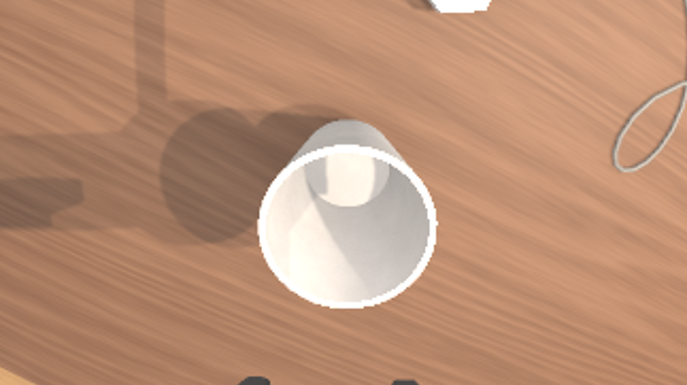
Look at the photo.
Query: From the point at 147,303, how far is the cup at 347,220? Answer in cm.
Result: Around 14.8 centimeters
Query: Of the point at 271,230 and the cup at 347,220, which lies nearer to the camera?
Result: The point at 271,230
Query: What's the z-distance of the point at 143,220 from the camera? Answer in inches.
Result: Around 13.7 inches
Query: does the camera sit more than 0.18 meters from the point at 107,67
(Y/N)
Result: Y
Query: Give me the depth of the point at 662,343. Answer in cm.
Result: Around 38.1 centimeters
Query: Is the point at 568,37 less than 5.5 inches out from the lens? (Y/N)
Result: N
